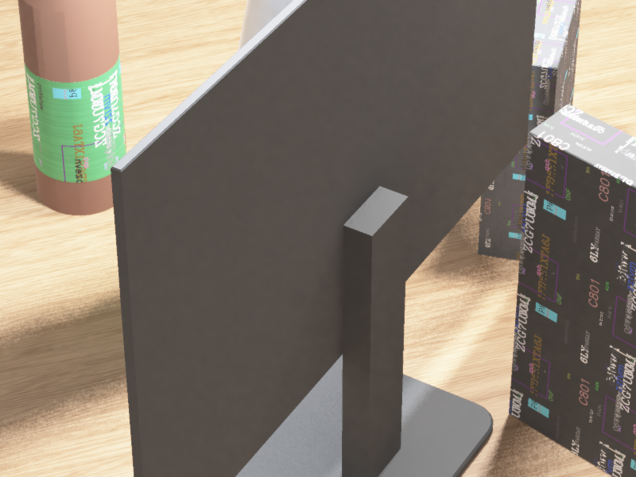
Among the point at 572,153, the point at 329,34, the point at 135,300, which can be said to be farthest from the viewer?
the point at 572,153

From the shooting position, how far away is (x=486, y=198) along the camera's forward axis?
209.3 centimetres

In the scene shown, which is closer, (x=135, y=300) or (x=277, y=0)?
(x=135, y=300)

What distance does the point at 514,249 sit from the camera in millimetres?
2122

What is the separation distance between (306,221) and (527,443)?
1.246 feet

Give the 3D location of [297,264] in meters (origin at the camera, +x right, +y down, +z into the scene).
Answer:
(-0.015, 0.019, 1.684)

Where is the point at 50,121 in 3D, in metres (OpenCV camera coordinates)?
(-0.246, -0.108, 2.117)

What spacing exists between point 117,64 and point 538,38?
0.39 m

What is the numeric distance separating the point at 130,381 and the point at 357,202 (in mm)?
295

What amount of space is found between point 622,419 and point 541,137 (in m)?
0.26

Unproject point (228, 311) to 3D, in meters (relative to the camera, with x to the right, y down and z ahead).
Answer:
(-0.062, 0.051, 1.607)

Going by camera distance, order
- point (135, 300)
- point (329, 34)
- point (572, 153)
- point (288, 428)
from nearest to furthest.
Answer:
point (135, 300)
point (329, 34)
point (572, 153)
point (288, 428)

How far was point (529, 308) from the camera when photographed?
188.4 cm

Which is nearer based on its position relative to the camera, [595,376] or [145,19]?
[595,376]

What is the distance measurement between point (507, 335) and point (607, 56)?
1.474 ft

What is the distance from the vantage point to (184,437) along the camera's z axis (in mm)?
1613

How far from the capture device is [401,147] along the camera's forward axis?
178.2cm

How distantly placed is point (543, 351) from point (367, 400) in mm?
166

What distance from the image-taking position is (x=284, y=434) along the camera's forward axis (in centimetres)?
194.1

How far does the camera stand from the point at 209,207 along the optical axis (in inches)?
60.16

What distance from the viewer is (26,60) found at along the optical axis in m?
2.10

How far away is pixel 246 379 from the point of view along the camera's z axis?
167.3 cm

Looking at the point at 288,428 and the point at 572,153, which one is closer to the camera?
the point at 572,153
